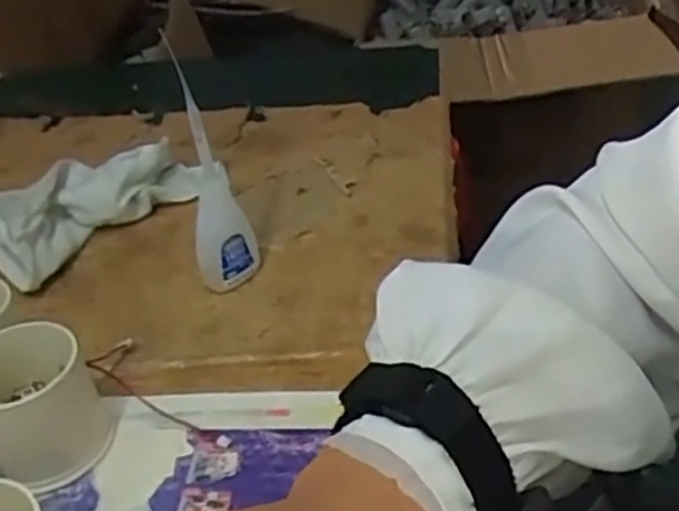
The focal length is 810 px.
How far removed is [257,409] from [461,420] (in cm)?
12.5

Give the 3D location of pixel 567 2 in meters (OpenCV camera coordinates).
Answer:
(0.505, -0.558, 1.744)

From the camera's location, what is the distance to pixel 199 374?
394 mm

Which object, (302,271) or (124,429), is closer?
(124,429)

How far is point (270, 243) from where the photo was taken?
47.8 centimetres

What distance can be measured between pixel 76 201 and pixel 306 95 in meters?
0.235

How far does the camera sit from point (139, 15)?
114.8cm

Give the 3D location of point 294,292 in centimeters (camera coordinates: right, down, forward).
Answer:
(-2.5, 2.0, 44.1)

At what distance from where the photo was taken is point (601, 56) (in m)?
1.206

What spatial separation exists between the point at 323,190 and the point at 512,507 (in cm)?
29.1

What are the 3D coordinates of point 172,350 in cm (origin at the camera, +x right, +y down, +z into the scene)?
(-8.4, 4.8, 41.0)

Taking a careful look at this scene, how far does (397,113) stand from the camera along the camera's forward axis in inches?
23.32

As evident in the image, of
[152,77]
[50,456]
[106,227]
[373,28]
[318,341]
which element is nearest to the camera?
[50,456]

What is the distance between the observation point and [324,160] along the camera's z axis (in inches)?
21.55

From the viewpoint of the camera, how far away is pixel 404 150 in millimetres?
553

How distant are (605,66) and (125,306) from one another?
3.149ft

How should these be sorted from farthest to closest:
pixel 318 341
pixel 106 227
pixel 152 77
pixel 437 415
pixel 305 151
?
pixel 152 77, pixel 305 151, pixel 106 227, pixel 318 341, pixel 437 415

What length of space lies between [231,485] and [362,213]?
205mm

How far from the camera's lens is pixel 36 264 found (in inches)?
18.17

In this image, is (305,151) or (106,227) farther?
(305,151)

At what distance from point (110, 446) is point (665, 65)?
3.541 feet

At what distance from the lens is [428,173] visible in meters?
0.523

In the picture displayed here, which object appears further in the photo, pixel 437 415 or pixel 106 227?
pixel 106 227
